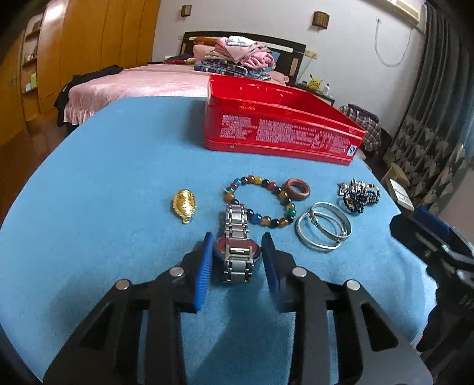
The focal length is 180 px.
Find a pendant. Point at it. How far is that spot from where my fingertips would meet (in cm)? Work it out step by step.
Where the fingertips would meet: at (237, 242), depth ≈ 13.1 cm
Pendant: at (184, 204), depth ≈ 13.9 cm
Ahead = object depth - fingertip depth = 13.9 - 13.1 = 0.8 cm
Right of the fingertips ≈ -4.2 cm
Down from the fingertips ≈ -2.7 cm
Distance = √(ahead² + right² + down²) = √(0.8² + (-4.2)² + (-2.7)²) = 5.1 cm
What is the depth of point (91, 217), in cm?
11.5
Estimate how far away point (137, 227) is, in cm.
12.1
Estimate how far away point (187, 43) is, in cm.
208.2
